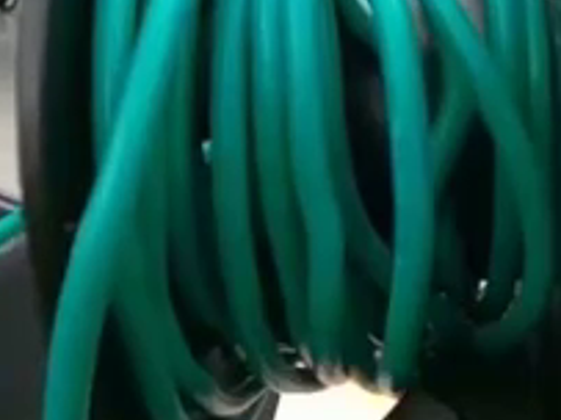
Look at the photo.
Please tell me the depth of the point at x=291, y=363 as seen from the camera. 9.1 centimeters
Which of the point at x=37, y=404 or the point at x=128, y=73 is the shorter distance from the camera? the point at x=128, y=73
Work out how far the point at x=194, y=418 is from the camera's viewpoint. 9.9 centimeters
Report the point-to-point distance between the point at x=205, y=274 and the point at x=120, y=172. 1.6 centimeters
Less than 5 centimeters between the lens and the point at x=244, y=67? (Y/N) N
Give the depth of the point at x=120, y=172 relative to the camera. 8.1 centimeters
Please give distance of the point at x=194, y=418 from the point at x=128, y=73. 3.8 centimeters
